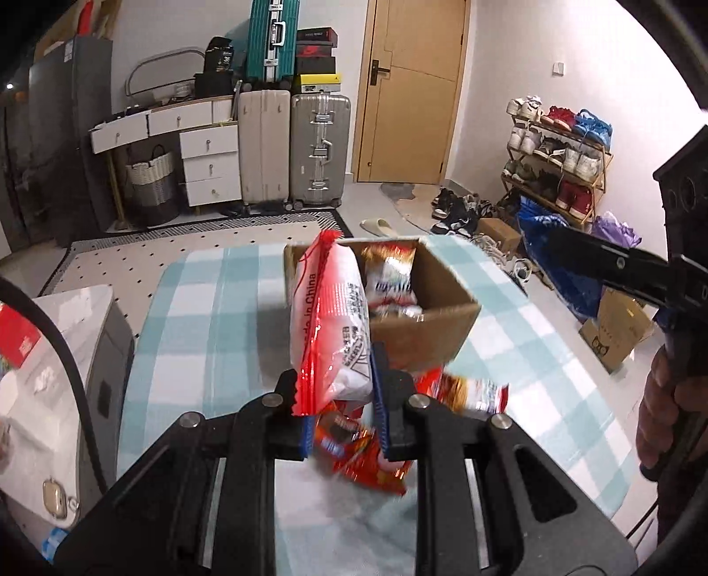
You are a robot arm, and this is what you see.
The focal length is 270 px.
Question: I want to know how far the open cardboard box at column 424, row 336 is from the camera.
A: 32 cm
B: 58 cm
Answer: A

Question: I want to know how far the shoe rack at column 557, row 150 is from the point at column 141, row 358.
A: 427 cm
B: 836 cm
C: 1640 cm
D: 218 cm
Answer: D

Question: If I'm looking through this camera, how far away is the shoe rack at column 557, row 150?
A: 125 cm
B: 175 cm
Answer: A

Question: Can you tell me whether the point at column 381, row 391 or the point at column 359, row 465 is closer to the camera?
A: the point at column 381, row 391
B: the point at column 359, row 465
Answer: A

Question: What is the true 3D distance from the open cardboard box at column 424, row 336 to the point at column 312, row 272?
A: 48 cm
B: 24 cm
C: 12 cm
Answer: B

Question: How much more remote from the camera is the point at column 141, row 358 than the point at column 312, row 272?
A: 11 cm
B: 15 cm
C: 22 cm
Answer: C

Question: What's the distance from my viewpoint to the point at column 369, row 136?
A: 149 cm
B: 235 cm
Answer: B

